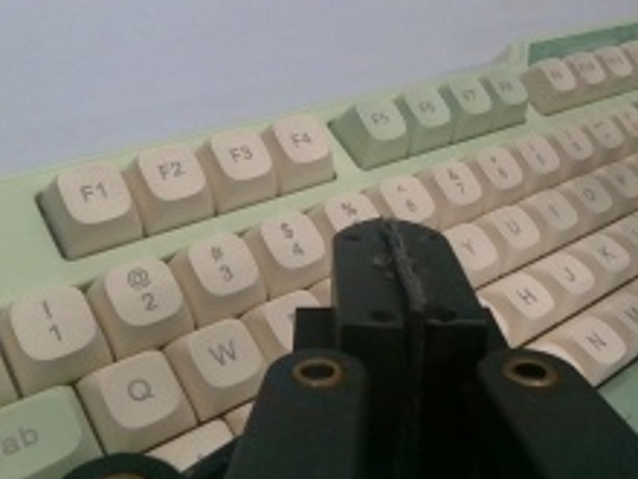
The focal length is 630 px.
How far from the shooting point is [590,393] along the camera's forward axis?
6.9cm

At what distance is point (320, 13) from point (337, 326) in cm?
24.1

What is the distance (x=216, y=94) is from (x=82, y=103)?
0.05 metres

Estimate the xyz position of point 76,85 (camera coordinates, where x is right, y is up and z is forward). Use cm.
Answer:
(-8.4, 5.3, 21.9)

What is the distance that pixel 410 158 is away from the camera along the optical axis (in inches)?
7.60

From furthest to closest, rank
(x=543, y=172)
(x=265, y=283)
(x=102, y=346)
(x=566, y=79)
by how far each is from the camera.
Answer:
(x=566, y=79), (x=543, y=172), (x=265, y=283), (x=102, y=346)

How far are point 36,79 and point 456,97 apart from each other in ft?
0.46

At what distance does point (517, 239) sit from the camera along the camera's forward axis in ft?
0.58

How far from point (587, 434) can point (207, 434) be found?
0.08 metres

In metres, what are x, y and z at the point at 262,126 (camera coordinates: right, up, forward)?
(-0.015, 0.030, 0.171)

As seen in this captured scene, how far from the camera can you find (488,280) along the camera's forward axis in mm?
170

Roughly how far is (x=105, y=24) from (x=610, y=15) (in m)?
0.29

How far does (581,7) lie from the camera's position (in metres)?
0.37

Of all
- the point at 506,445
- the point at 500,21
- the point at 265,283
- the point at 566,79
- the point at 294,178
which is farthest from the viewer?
the point at 500,21

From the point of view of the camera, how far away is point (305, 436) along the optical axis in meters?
0.06

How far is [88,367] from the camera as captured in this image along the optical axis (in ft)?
0.40

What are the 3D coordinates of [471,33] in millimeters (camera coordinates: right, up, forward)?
(76, 102, 317)

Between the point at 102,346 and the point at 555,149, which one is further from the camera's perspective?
the point at 555,149

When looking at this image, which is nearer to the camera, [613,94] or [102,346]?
[102,346]

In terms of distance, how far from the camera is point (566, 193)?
0.20 m

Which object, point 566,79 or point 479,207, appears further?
point 566,79

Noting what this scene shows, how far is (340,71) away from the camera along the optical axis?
0.27 m
